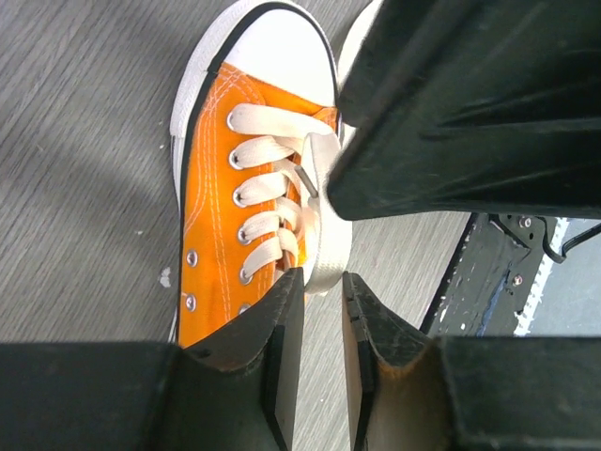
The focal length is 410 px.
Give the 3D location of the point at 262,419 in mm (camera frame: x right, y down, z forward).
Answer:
(-6, 31, 65)

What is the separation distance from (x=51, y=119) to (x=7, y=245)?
2.32 inches

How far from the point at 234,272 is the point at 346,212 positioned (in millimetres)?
86

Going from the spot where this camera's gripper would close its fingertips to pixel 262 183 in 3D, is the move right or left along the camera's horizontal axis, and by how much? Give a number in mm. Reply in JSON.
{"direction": "left", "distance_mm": 23}

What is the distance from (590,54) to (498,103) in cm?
1.6

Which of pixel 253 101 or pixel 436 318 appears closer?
pixel 253 101

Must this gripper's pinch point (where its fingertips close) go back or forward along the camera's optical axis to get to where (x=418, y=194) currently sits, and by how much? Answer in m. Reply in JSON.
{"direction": "back", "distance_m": 0.052}

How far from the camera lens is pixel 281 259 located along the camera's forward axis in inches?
6.90

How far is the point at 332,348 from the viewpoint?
0.275 metres

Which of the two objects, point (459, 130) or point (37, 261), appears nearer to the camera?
point (459, 130)

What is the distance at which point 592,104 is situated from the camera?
0.223 feet

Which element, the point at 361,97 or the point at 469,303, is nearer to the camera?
the point at 361,97

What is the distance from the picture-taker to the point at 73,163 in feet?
0.637

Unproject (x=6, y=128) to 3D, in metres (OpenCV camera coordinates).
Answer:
(-0.126, -0.042, 0.181)

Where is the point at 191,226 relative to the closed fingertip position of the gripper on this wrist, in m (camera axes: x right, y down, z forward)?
(-0.056, -0.018, 0.037)

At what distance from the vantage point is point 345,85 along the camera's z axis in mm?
125

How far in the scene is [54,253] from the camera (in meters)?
0.194

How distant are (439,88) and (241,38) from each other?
0.444 feet

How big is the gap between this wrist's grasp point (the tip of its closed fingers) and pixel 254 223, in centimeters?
4.2

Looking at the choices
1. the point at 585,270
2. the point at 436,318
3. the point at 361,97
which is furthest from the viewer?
the point at 585,270

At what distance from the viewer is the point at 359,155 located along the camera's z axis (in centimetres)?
9.1

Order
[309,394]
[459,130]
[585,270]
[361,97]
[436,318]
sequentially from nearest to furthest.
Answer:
[459,130]
[361,97]
[309,394]
[436,318]
[585,270]

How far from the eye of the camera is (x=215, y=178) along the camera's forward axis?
0.602ft

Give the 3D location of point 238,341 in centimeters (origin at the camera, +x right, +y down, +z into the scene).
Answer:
(-1.2, 2.3, 8.2)

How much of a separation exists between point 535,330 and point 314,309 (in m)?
0.263

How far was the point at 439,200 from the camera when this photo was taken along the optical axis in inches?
3.84
